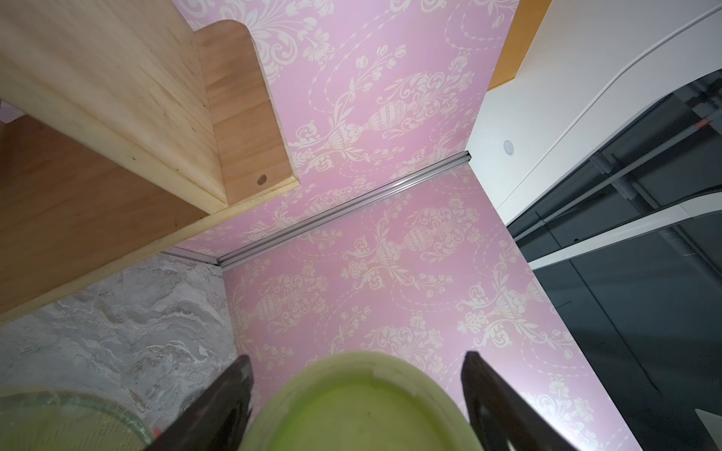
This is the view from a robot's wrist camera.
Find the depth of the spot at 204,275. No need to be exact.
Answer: Depth: 79 centimeters.
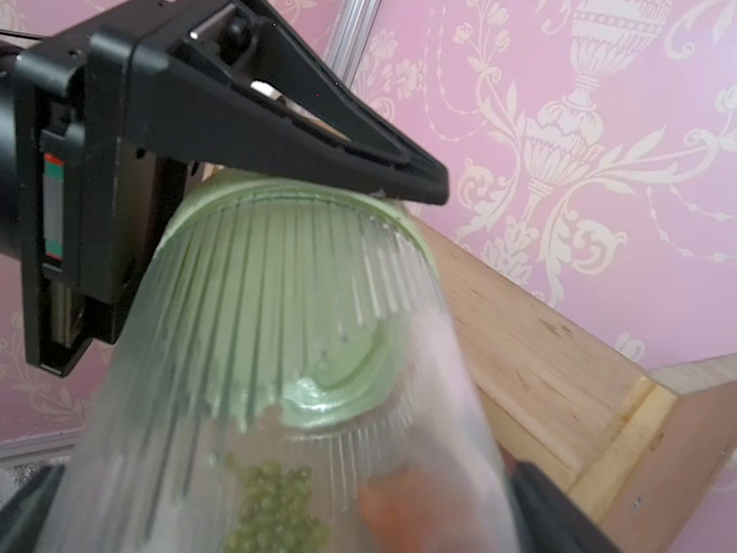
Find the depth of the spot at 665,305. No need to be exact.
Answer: Depth: 49 centimeters.
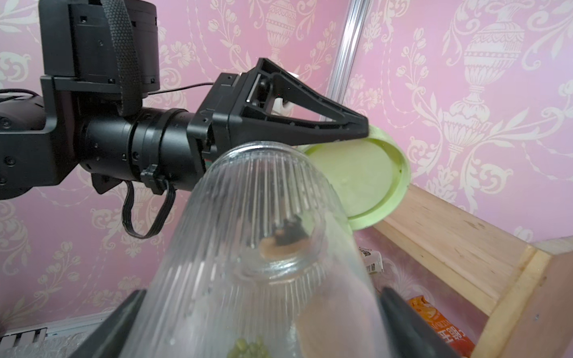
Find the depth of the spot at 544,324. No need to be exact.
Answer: Depth: 27 centimeters.
